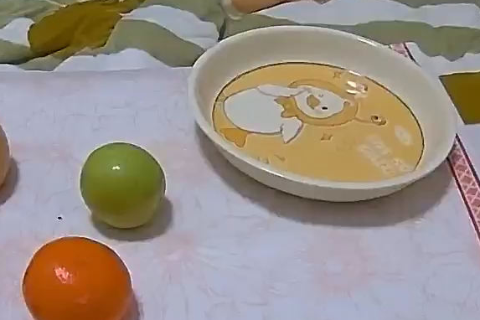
<question>How wide is the green apple at pixel (122, 182), for grasping purposes in centimeters? Answer in JSON.</question>
<answer>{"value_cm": 5.2}</answer>
<question>Check which of the plate and the green apple at pixel (122, 182) is farther from the camera. Answer in JSON.</question>
<answer>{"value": "plate"}</answer>
